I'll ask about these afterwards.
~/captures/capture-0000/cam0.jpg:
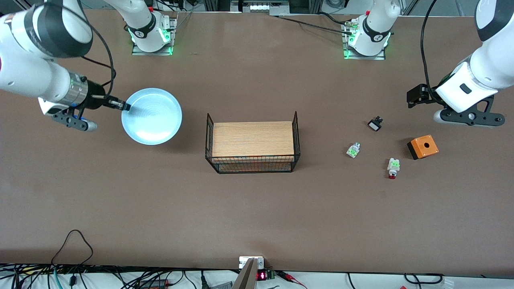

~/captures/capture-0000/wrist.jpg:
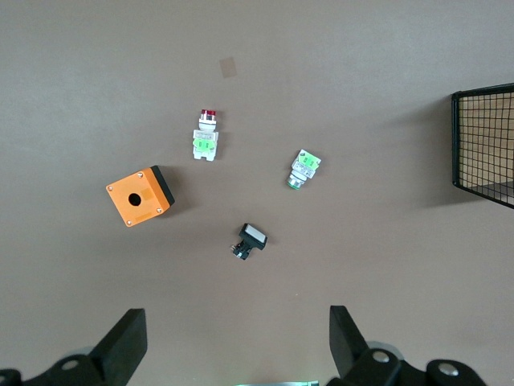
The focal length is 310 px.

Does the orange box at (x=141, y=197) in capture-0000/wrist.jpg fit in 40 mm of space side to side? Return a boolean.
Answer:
False
